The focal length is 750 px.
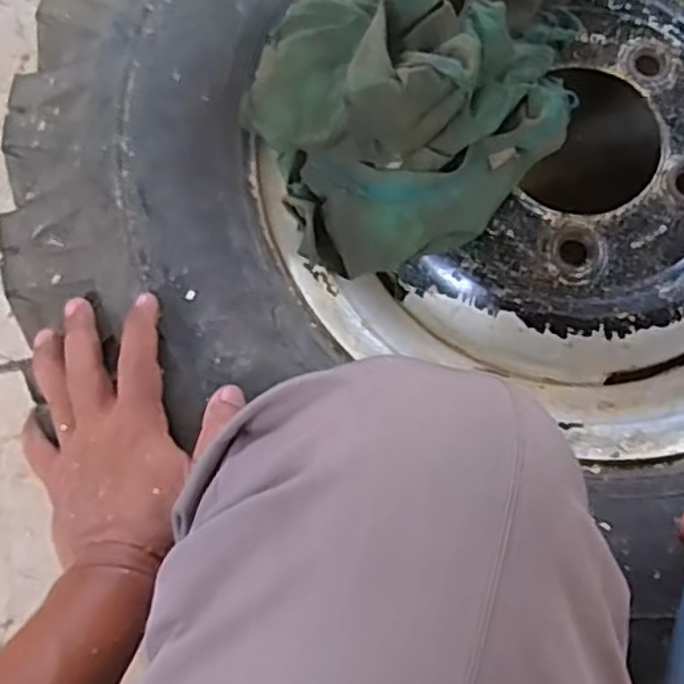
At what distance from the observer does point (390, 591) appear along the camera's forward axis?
0.223m

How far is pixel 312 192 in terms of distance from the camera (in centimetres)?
48.1

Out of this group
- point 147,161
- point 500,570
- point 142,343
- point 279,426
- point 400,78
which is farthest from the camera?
point 147,161

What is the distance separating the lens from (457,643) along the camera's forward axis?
21.9 centimetres

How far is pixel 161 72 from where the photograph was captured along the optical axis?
1.620ft

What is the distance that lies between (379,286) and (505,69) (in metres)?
0.172

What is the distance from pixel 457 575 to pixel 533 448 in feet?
0.153

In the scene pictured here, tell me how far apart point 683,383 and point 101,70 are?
17.26 inches

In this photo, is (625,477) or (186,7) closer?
(625,477)

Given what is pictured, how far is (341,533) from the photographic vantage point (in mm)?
228

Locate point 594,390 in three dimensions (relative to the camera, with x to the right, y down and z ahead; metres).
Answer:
(0.171, 0.033, 0.500)

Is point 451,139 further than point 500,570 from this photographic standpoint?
Yes

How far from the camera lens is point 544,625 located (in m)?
0.231

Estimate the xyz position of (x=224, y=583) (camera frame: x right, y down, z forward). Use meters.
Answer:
(-0.035, 0.073, 0.243)

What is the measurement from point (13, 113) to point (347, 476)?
41.1 cm

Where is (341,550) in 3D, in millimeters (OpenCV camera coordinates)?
(0, 60, 227)

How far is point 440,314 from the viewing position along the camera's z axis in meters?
0.506

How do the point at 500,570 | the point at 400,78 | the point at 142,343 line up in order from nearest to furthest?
the point at 500,570 < the point at 400,78 < the point at 142,343

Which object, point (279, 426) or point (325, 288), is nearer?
point (279, 426)

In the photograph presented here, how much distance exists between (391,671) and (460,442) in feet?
0.219

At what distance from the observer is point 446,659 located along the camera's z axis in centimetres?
21.9

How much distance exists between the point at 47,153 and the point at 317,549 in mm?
380

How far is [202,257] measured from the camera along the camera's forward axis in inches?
18.54
